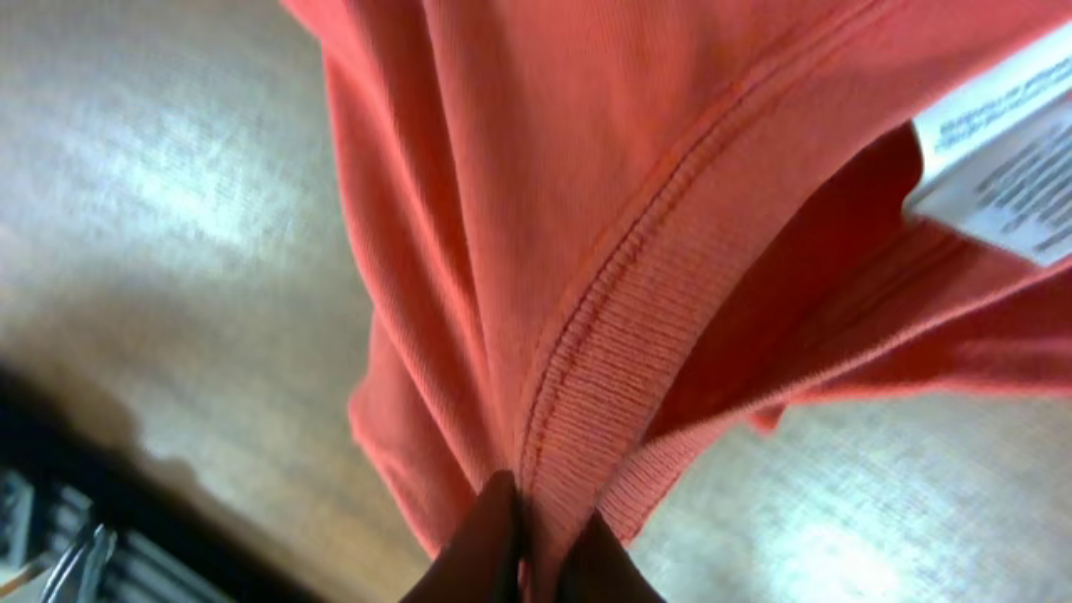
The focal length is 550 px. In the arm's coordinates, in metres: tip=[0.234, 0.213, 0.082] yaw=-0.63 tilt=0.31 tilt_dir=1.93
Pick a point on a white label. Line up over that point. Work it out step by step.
White label: at (1002, 198)
Spot straight below the gripper: (604, 335)
Offset right in the image ≈ 0.080 m
Offset up in the image ≈ 0.051 m
Image right, in the arm's axes = (cos(yaw), sin(yaw)) = (cos(-0.63), sin(-0.63)) = (0.808, -0.589)
Image up, in the arm's axes = (-sin(yaw), cos(yaw)) = (0.589, 0.808)
Move = offset right · image right + offset up · image up = 0.080 · (0.808, -0.589) + 0.051 · (0.589, 0.808) = (0.095, -0.006) m
Target = tip + move = (0.234, 0.213) + (0.095, -0.006) = (0.329, 0.207) m
Length of the move = √(0.095² + (-0.006)²) = 0.095 m
Lined up before moving (within 0.02 m)? 0.095 ≥ 0.02, so no
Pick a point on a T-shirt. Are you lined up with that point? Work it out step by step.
T-shirt: at (654, 270)
Spot straight below the gripper: (604, 335)
Offset right in the image ≈ 0.019 m
Offset up in the image ≈ 0.042 m
Image right, in the arm's axes = (cos(yaw), sin(yaw)) = (cos(-0.63), sin(-0.63)) = (0.808, -0.589)
Image up, in the arm's axes = (-sin(yaw), cos(yaw)) = (0.589, 0.808)
Move = offset right · image right + offset up · image up = 0.019 · (0.808, -0.589) + 0.042 · (0.589, 0.808) = (0.040, 0.023) m
Target = tip + move = (0.234, 0.213) + (0.040, 0.023) = (0.274, 0.236) m
Length of the move = √(0.040² + 0.023²) = 0.046 m
Lined up (within 0.02 m)? 0.046 ≥ 0.02, so no
